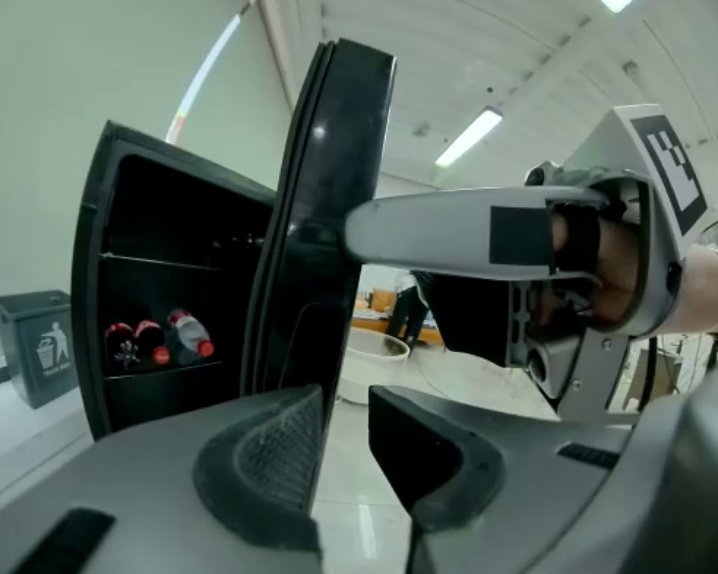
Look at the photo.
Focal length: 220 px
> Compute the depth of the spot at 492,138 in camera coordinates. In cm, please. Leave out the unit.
220.3
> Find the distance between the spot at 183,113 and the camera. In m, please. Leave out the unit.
0.699
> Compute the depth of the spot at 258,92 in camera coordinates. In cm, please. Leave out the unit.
123.2
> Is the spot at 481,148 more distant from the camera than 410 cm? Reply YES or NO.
NO
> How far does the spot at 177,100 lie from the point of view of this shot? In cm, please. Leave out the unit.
62.8
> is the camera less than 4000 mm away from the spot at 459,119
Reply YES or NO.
YES
